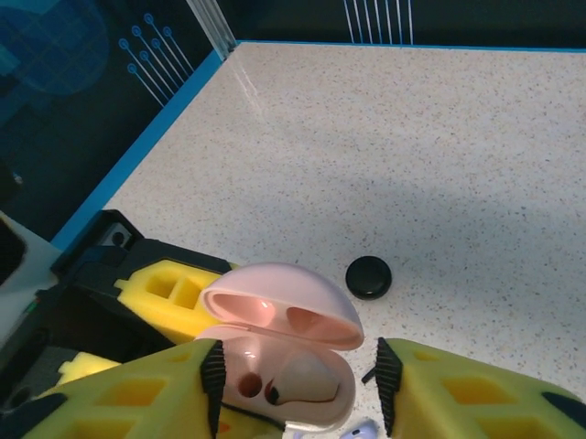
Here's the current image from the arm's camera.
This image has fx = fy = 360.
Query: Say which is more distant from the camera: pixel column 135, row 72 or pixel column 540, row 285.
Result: It's pixel column 135, row 72.
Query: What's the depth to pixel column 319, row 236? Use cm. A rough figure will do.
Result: Roughly 45 centimetres from the viewpoint.
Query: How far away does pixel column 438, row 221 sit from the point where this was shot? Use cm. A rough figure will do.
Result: About 40 centimetres from the camera.
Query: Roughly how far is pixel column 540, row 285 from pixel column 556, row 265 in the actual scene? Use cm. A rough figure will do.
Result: About 3 centimetres apart.
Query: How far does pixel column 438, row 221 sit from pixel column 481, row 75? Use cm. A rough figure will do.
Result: Looks like 25 centimetres.
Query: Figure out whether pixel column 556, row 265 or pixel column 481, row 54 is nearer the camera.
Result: Pixel column 556, row 265 is closer to the camera.
